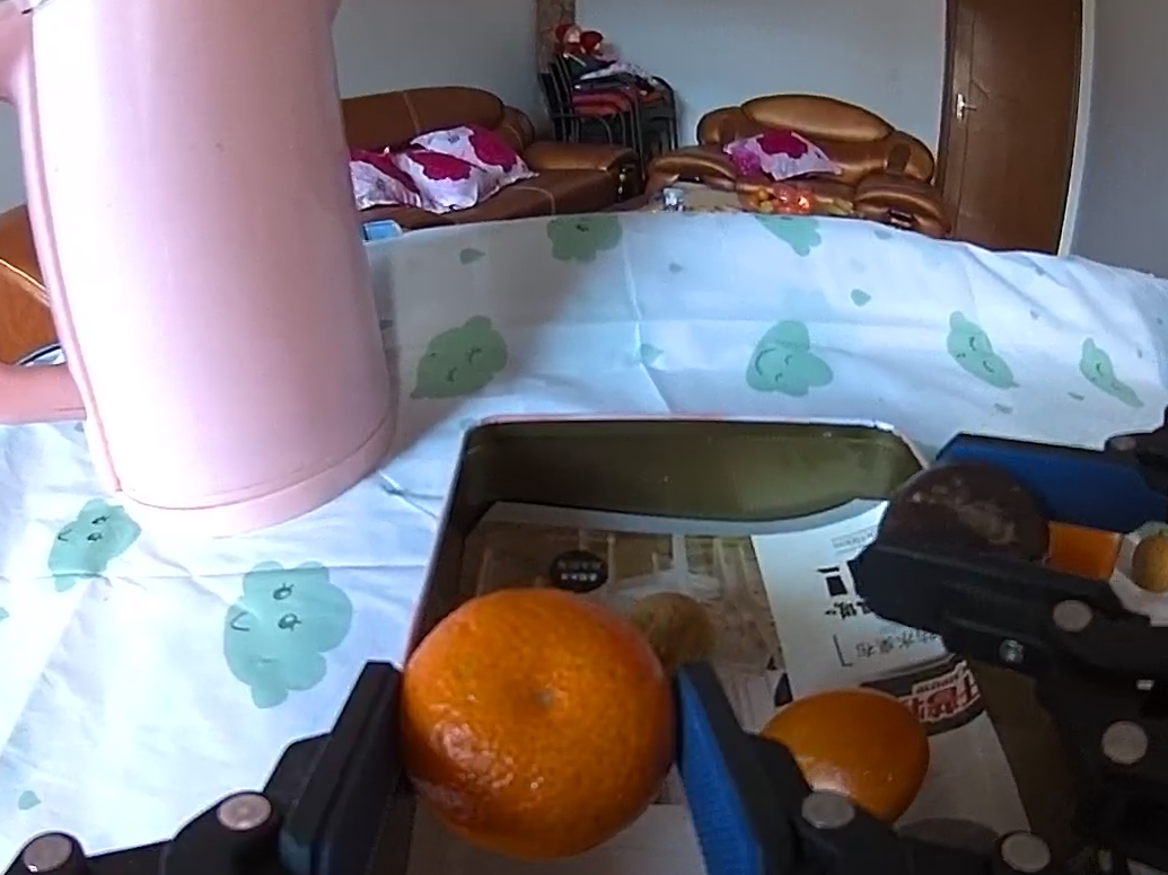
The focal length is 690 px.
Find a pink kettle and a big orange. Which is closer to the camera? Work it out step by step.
Pink kettle: pixel (170, 72), depth ≈ 16.5 cm
Big orange: pixel (534, 703), depth ≈ 10.0 cm
Comparison: 10.0 < 16.5
Answer: big orange
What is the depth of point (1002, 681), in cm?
15.8
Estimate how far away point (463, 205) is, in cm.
240.9
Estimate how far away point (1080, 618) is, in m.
0.082
